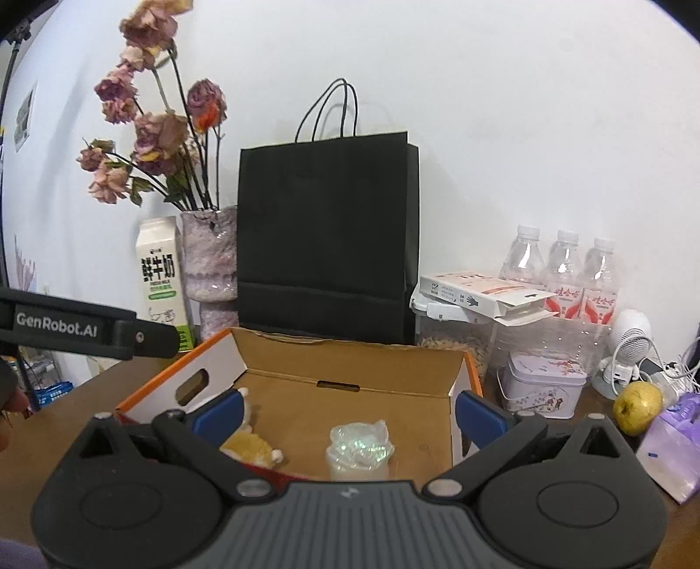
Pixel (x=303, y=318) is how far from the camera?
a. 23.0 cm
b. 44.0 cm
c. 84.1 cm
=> b
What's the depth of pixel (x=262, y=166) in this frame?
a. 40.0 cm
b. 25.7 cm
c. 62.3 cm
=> a
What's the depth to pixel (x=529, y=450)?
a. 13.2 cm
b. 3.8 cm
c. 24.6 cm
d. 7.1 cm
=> d
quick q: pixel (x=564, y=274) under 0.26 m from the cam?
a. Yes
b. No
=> b
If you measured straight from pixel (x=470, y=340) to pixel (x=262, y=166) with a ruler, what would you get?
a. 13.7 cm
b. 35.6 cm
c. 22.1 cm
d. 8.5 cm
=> b
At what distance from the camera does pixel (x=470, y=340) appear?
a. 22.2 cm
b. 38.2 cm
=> b
